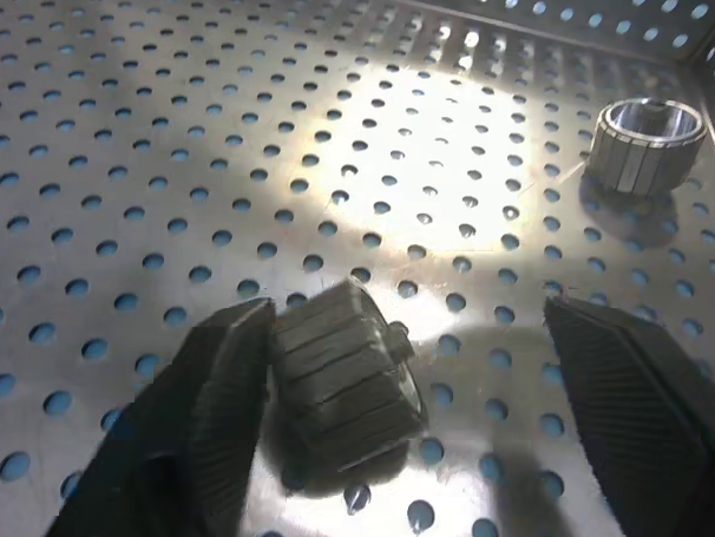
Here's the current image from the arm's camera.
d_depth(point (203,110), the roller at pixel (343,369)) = 0.09m
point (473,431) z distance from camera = 0.11m
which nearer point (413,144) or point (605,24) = point (413,144)
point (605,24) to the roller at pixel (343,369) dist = 0.25m
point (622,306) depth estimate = 0.14m
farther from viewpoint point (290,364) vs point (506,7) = point (506,7)
